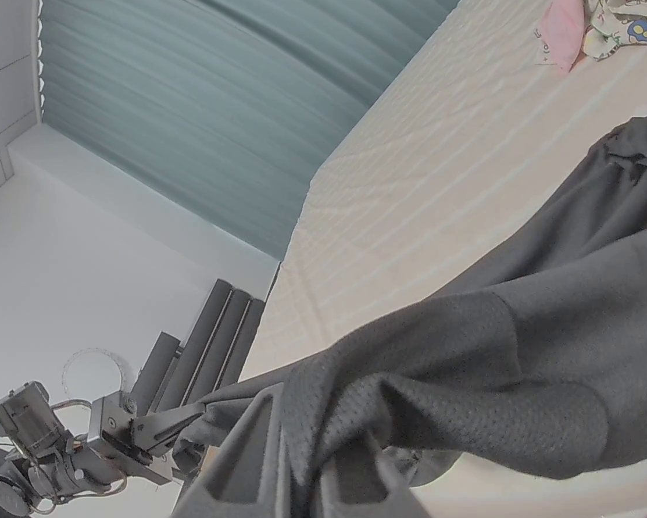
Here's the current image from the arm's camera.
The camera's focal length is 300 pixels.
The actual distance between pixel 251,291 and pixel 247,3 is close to 2.20 m.
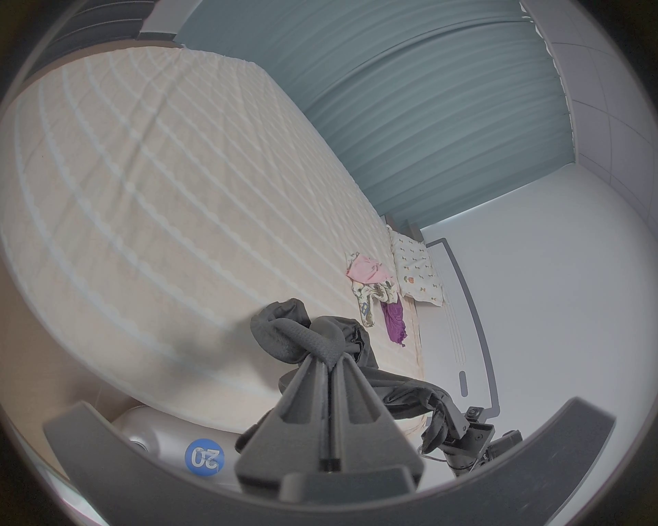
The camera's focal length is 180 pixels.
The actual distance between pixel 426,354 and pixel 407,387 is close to 1.11 m.
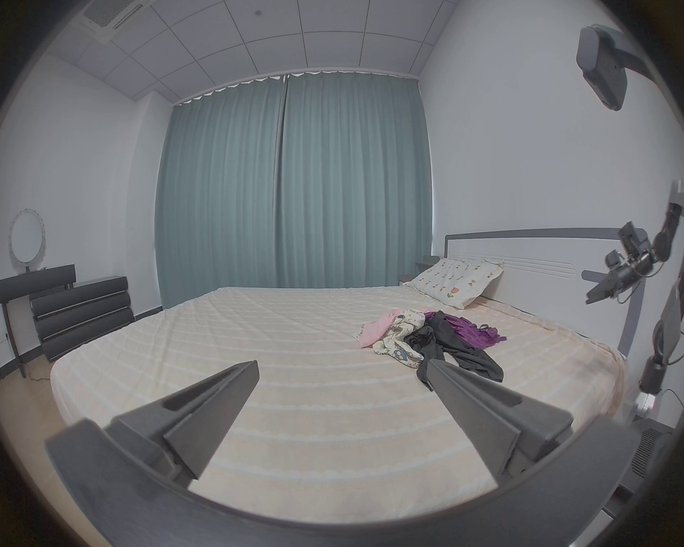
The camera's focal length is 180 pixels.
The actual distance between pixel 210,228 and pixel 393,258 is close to 2.03 m.
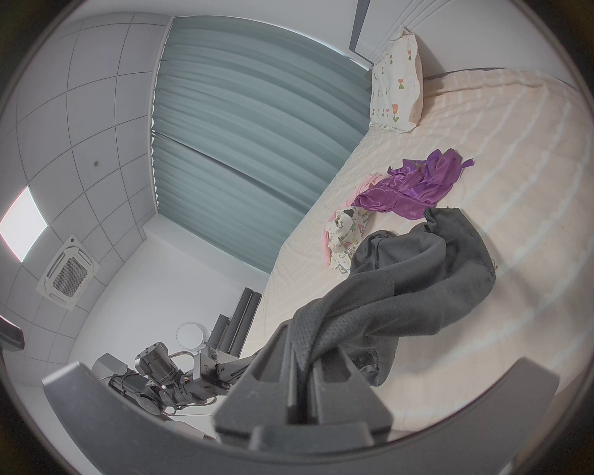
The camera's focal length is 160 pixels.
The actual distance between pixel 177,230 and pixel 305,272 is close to 3.09 m.
